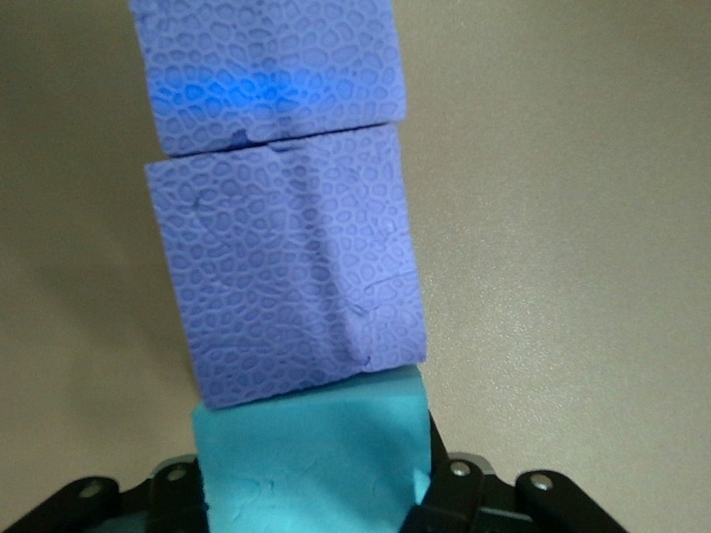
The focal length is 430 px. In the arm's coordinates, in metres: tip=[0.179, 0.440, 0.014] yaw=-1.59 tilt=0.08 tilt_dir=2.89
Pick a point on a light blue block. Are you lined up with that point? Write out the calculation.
Light blue block: pixel (311, 455)
Spot straight below the gripper: (329, 424)
Error right in the image ≈ -0.001 m
Error up in the image ≈ 0.018 m, ignoring height (the point only appears below the landing spot because of the viewpoint)
Image right, in the arm's axes = (cos(yaw), sin(yaw)) = (cos(-1.59), sin(-1.59)) = (-0.019, -1.000)
Image up, in the arm's axes = (-sin(yaw), cos(yaw)) = (1.000, -0.019)
Move = error right * image right + error up * image up = -0.001 * (-0.019, -1.000) + 0.018 * (1.000, -0.019) = (0.018, 0.001) m
Target = tip + move = (0.179, 0.440) + (0.018, 0.001) = (0.197, 0.441) m
Length of the move = sqrt(0.018^2 + 0.001^2) = 0.018 m
Lined up (within 0.02 m)? 0.018 < 0.02, so yes
